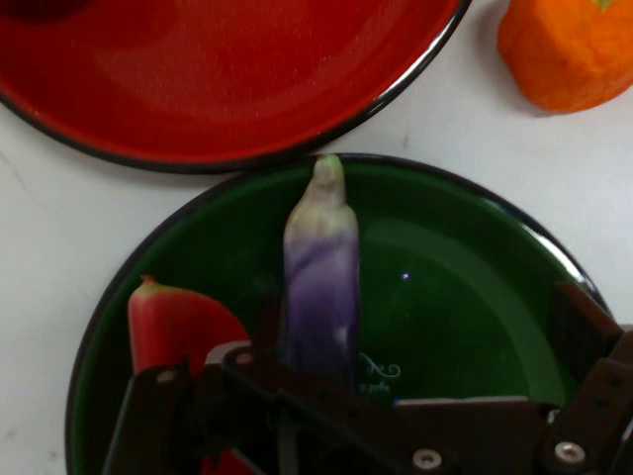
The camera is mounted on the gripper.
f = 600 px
| the green plate at [474, 298] depth estimate | 243 millimeters |
| point [477, 175] z-depth | 256 millimeters |
| distance to point [458, 90] minus distance to point [389, 160] | 34 millimeters |
| real distance the green plate at [474, 298] to point [102, 90] | 176 millimeters |
